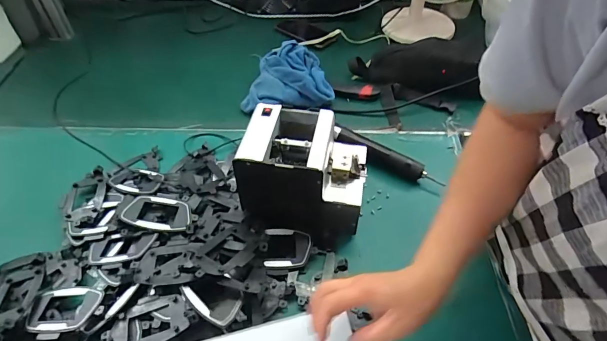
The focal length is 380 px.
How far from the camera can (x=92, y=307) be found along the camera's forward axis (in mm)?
487

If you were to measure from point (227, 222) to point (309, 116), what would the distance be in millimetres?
206

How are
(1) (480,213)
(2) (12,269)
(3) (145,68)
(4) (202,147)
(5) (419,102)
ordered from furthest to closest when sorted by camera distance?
(3) (145,68) > (5) (419,102) > (4) (202,147) > (2) (12,269) > (1) (480,213)

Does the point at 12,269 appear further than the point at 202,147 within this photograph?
No

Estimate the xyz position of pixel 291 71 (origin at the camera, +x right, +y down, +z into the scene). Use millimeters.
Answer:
(-25, -213, 814)

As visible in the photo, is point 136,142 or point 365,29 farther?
point 365,29

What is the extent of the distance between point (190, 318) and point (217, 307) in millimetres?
35

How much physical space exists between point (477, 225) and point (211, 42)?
0.88 meters

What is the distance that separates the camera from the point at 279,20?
1061mm

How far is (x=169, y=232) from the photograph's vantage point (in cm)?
56.9

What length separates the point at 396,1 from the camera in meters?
1.05

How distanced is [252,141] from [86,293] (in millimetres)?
301

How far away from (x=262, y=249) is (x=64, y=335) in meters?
0.27

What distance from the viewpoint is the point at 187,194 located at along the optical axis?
2.058 feet

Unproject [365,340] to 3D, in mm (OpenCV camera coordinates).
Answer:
(62, 169, 376)

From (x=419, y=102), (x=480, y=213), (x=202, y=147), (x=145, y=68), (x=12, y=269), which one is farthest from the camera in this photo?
(x=145, y=68)

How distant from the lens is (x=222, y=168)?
2.204 feet

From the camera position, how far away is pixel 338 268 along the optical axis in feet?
1.81

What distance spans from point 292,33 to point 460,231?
0.82 m

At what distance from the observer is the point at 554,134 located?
0.33m

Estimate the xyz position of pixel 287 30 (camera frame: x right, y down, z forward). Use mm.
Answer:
(-45, -392, 1056)

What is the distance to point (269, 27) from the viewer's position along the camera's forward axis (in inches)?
41.46
